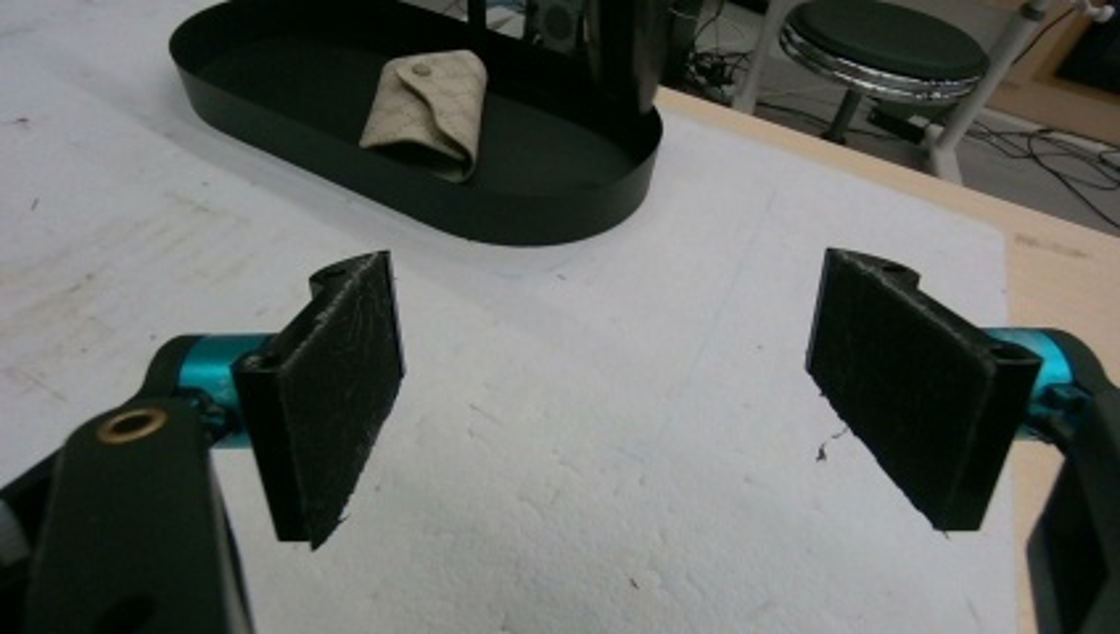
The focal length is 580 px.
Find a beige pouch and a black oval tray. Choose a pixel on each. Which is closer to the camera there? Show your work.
Beige pouch: pixel (426, 114), depth ≈ 29.0 cm
Black oval tray: pixel (281, 59), depth ≈ 37.6 cm
Compare the depths: 29.0 < 37.6
Answer: beige pouch
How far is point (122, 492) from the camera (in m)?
0.056
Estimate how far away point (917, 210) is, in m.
0.331
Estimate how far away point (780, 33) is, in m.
0.955
